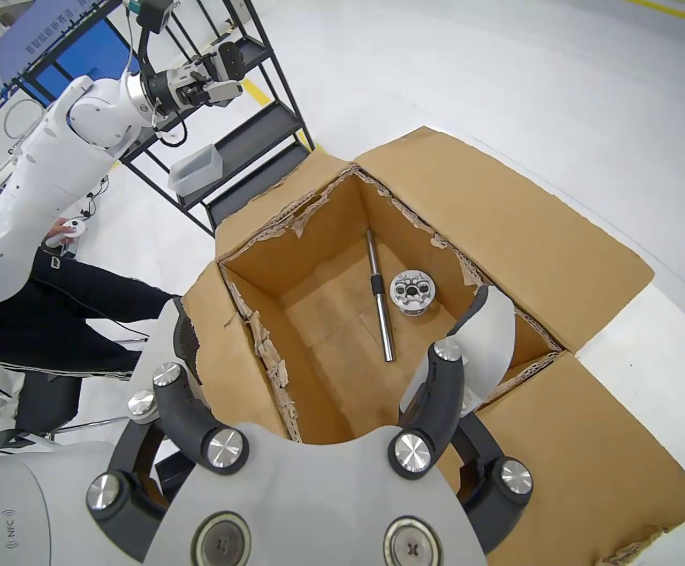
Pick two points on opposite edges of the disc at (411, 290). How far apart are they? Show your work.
Physical span ~ 6.1 cm
Endpoints: (396, 275), (428, 307)
Span in pixels = sqrt((428 - 396)**2 + (307 - 275)**2) = 45 px
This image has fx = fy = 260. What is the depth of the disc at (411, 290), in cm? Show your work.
Depth = focal length * physical span / span in pixels = 260 * 6.1 / 45 = 35.2 cm
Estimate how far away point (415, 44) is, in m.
1.78
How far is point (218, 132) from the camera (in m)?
2.13
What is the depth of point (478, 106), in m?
1.35
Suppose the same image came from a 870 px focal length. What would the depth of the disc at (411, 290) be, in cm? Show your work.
Depth = focal length * physical span / span in pixels = 870 * 6.1 / 45 = 117.9 cm
